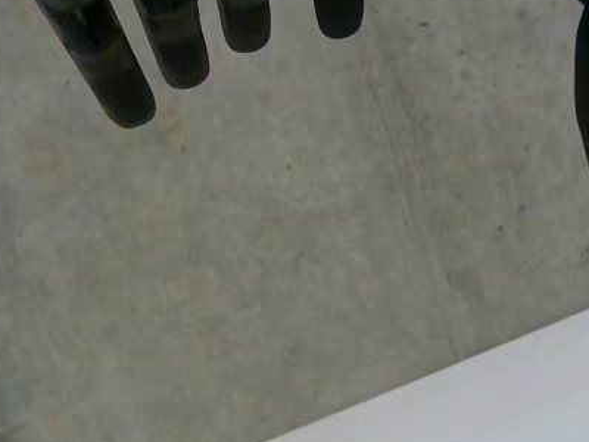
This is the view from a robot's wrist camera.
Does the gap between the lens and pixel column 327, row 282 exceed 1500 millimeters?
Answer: no
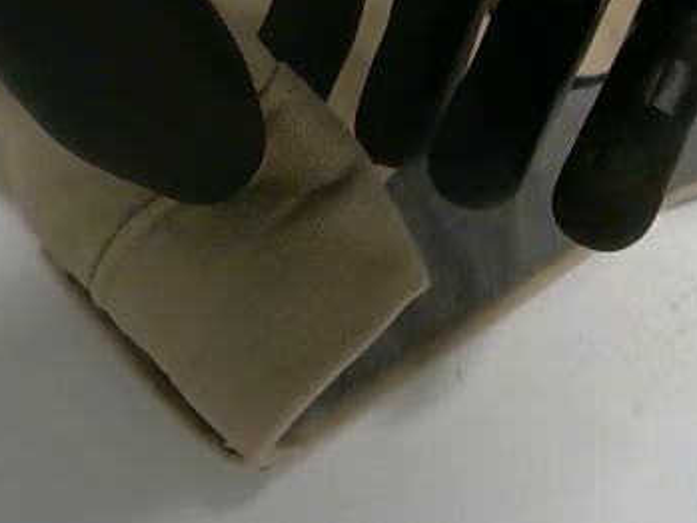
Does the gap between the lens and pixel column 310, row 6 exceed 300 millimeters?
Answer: no
